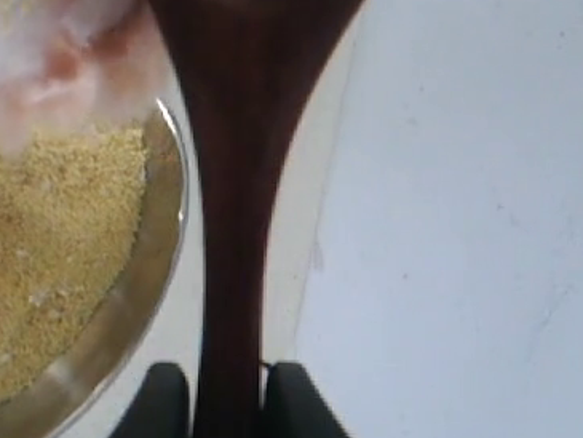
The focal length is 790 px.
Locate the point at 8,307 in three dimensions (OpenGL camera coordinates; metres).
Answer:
(-0.092, -0.029, -0.252)

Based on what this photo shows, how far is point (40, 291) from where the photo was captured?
25.9 centimetres

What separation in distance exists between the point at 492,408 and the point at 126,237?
0.954 feet

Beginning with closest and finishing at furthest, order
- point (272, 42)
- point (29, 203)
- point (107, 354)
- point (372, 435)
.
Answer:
point (272, 42), point (29, 203), point (107, 354), point (372, 435)

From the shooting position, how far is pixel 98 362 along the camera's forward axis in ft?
0.89

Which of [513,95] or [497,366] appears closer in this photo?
[513,95]

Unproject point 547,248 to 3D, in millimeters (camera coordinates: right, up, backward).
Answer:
(136, -16, -437)

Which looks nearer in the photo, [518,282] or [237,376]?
[237,376]

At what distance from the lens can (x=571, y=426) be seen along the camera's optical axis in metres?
0.46

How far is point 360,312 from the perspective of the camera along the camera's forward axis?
0.52 metres

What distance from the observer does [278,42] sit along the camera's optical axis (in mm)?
94

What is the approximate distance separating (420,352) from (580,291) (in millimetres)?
108

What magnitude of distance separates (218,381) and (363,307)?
421 mm

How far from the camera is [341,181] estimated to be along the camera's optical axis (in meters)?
0.50

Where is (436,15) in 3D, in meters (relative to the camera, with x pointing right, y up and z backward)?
(0.079, 0.111, -0.437)

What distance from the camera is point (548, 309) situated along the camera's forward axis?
445 millimetres

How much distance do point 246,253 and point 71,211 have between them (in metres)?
0.17

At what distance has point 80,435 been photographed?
38.1 centimetres

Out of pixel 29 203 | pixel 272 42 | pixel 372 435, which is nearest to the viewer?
pixel 272 42

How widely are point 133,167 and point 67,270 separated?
1.65 inches

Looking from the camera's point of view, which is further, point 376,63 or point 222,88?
point 376,63

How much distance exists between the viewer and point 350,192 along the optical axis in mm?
498
